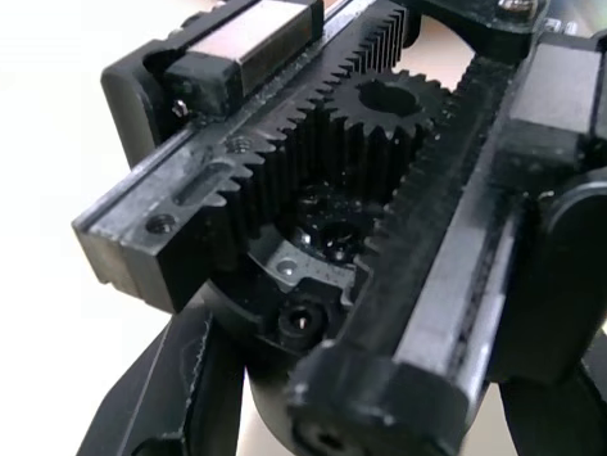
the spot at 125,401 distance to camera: 63 millimeters
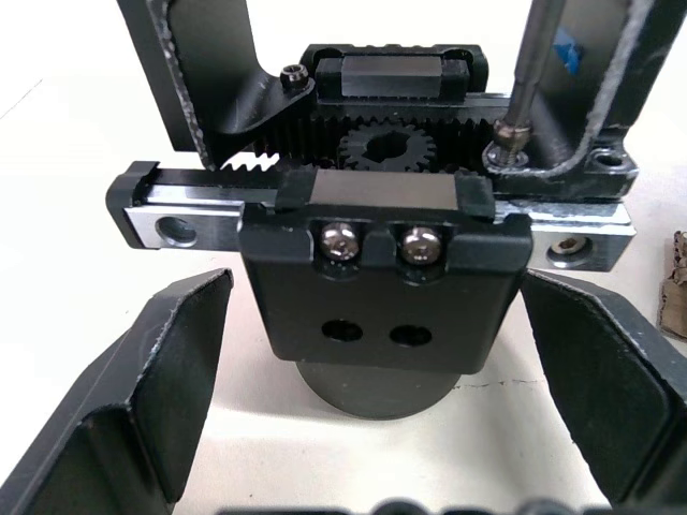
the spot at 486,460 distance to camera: 92 millimeters
